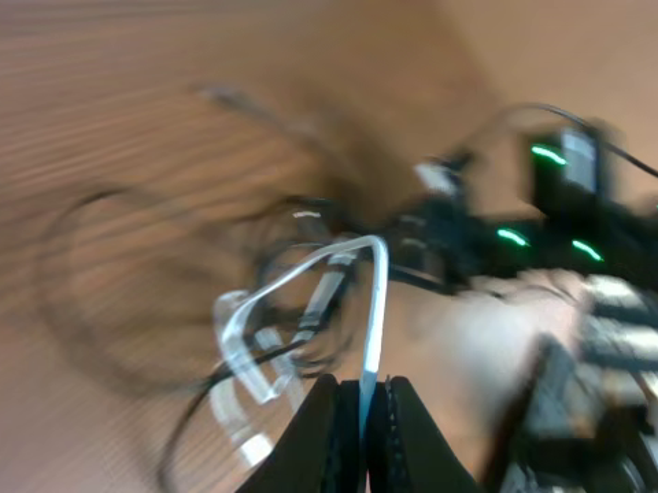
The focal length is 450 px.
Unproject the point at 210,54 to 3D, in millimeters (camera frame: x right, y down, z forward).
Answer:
(-120, -197, 465)

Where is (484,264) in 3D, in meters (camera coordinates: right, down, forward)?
(0.133, 0.016, 0.371)

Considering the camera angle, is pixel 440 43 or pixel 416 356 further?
pixel 440 43

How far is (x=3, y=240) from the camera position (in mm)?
299

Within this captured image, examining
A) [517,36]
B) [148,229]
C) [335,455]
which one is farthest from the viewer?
[517,36]

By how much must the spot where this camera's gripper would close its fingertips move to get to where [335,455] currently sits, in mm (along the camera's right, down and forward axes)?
(-6, 0, -23)

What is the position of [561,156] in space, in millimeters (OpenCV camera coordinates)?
(175, -68, 321)

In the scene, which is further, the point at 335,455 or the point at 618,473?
the point at 618,473

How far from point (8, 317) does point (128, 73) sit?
22.5 cm

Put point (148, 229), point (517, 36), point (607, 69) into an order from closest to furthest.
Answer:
point (148, 229)
point (607, 69)
point (517, 36)

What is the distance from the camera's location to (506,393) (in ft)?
1.79

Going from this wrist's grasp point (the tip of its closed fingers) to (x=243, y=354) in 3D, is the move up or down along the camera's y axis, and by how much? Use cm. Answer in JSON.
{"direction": "down", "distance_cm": 5.2}

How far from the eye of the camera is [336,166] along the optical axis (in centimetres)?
51.5

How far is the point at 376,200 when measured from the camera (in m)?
0.53

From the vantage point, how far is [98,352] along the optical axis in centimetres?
30.5

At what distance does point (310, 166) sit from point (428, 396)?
27.7 centimetres

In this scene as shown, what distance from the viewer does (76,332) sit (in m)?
0.30

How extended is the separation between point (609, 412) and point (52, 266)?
475 millimetres

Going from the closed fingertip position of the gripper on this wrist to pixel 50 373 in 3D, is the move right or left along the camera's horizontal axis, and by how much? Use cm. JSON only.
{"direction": "left", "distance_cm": 17.7}

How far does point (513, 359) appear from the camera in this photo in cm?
58.0

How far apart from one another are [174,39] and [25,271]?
26.6cm

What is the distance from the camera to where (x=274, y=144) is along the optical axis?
0.47 meters

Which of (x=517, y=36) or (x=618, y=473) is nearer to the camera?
(x=618, y=473)

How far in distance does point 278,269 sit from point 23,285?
0.617ft

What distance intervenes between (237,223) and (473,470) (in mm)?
355

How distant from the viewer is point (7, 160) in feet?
1.04

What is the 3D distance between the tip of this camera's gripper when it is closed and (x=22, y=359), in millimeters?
268
